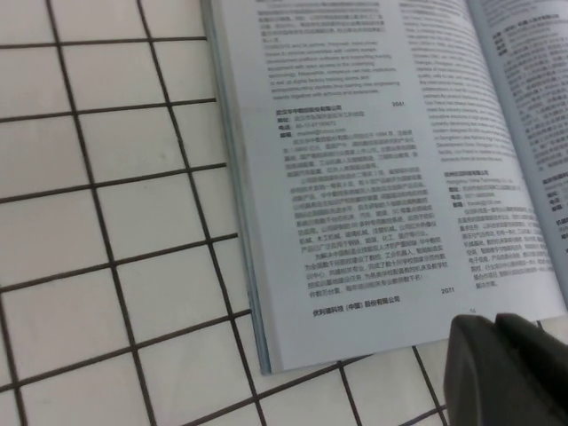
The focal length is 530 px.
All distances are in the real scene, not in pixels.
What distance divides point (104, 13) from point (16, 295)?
18.5 cm

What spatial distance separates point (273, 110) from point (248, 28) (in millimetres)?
57

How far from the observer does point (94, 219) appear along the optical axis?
0.291 metres

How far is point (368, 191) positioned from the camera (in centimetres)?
31.6

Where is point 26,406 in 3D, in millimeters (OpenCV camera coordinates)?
(-117, 86, 248)

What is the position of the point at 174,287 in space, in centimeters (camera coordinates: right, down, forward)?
(-5.8, 3.7, 29.3)

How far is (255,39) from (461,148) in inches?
5.78

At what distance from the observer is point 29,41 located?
1.037ft

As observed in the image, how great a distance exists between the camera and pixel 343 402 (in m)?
0.303

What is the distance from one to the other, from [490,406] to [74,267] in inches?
9.54

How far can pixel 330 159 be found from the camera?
31.7cm

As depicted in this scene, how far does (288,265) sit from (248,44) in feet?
0.455

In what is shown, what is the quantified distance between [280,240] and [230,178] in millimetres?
57

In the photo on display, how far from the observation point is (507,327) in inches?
4.05

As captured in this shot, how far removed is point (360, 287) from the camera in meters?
0.301

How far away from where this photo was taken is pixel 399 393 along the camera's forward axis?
317 mm

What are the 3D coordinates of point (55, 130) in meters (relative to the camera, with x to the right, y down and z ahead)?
(-0.126, -0.050, 0.302)

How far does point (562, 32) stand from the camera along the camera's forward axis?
362 mm
